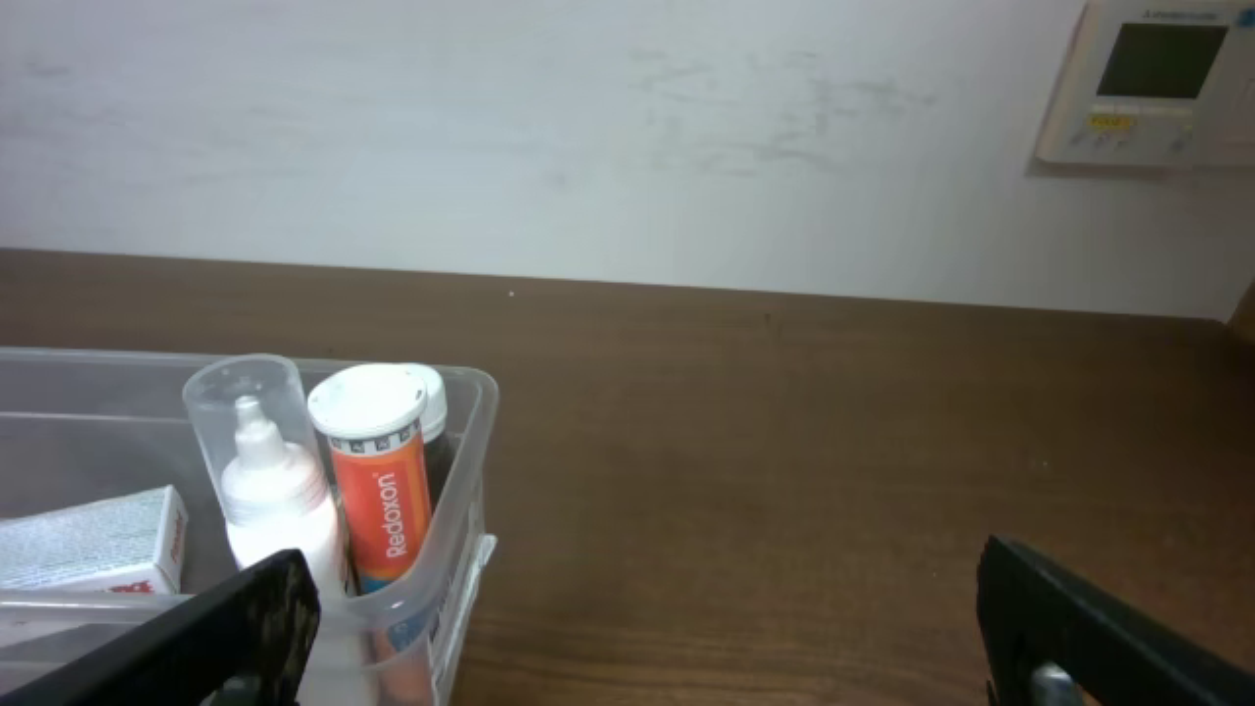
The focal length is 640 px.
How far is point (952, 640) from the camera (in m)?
0.286
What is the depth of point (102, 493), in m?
0.317
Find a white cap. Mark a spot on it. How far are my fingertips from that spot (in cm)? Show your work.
Where the fingertips would meet: pixel (620, 584), depth ≈ 9.5 cm
White cap: pixel (367, 401), depth ≈ 19.1 cm
Forward = object depth - fingertip depth = 19.1 - 9.5 = 9.6 cm
Right of the fingertips ≈ -7.6 cm
Down from the fingertips ≈ -2.0 cm
Straight-line distance = √(forward² + right² + down²) = √(9.6² + (-7.6)² + (-2.0)²) = 12.4 cm
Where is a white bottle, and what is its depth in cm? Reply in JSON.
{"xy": [281, 512], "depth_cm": 18.6}
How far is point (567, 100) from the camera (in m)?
0.555
